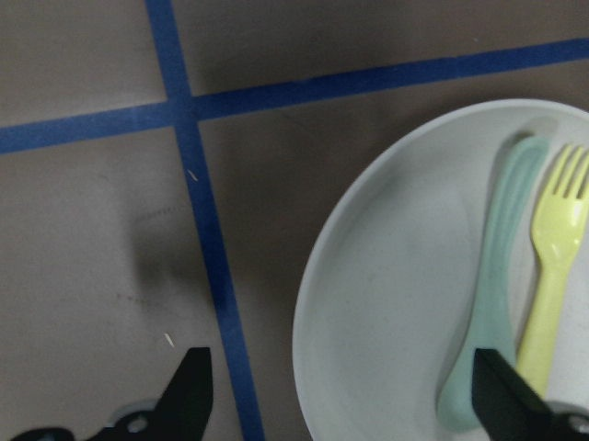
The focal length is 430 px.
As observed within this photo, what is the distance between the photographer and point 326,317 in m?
0.204

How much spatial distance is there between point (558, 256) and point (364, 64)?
0.434ft

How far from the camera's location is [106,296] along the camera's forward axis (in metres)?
0.184

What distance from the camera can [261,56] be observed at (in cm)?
18.1

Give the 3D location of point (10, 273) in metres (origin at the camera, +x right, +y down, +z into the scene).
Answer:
(-0.118, 0.021, 0.175)

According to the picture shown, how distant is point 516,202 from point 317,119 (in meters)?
0.105

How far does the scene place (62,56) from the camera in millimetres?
168

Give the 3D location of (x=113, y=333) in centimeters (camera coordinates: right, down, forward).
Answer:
(-8.0, 4.9, 18.7)

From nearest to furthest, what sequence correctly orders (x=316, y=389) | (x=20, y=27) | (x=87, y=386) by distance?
(x=20, y=27) → (x=87, y=386) → (x=316, y=389)

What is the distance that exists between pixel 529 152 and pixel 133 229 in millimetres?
185

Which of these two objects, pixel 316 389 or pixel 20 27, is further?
pixel 316 389

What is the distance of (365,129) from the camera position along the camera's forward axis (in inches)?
7.65

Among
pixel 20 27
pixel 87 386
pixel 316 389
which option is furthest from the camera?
pixel 316 389

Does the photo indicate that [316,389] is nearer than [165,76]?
No

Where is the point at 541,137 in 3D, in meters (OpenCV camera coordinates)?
(0.115, -0.040, 0.200)

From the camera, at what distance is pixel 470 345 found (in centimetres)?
22.2

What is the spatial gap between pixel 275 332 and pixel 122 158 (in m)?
0.103

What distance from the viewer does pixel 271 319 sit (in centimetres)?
19.9

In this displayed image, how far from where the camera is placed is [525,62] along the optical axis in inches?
8.07

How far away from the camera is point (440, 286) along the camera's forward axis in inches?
8.44

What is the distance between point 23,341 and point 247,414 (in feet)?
0.340

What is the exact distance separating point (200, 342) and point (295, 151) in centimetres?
9.7
